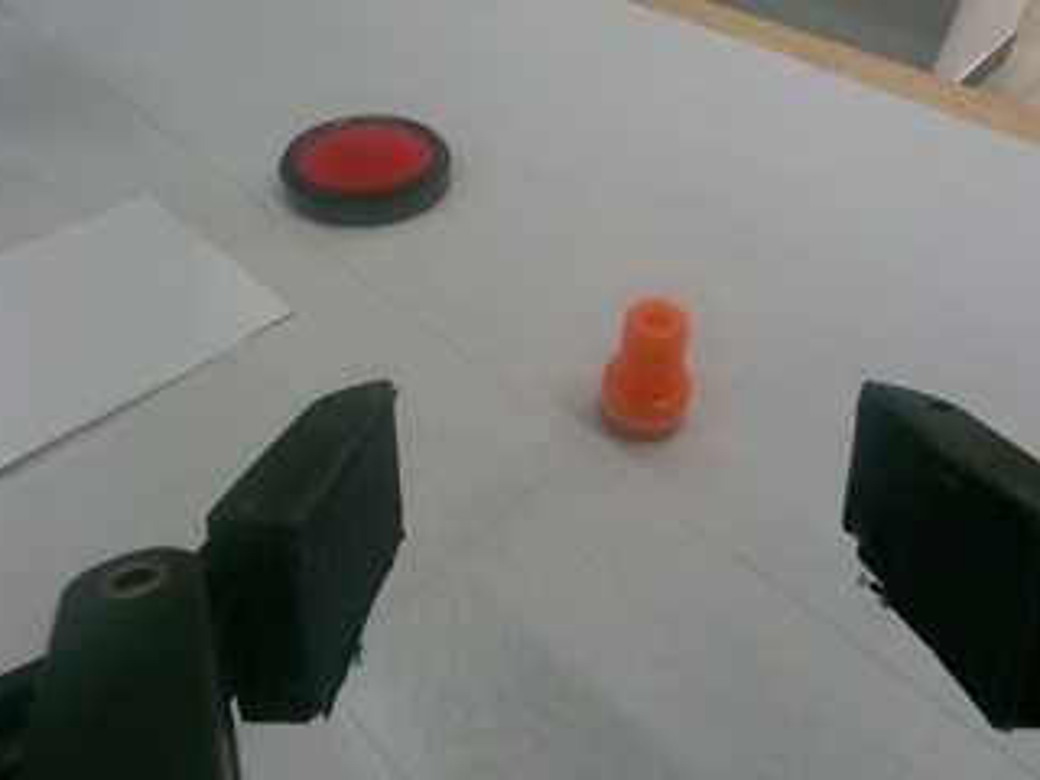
1. Would a 1 cm slot accommodate the small orange stamp-like peg at (x=648, y=372) widthwise? Reply YES or NO.
NO.
2. Please tell me the depth of the small orange stamp-like peg at (x=648, y=372) as seen from the camera. Measure in cm. Answer in a sentence.
Measured from the camera, the small orange stamp-like peg at (x=648, y=372) is 19.5 cm away.
3. Roughly how long would you say the small orange stamp-like peg at (x=648, y=372) is, in cm? Answer in a sentence.
Physically, the small orange stamp-like peg at (x=648, y=372) is about 4.1 cm in length.
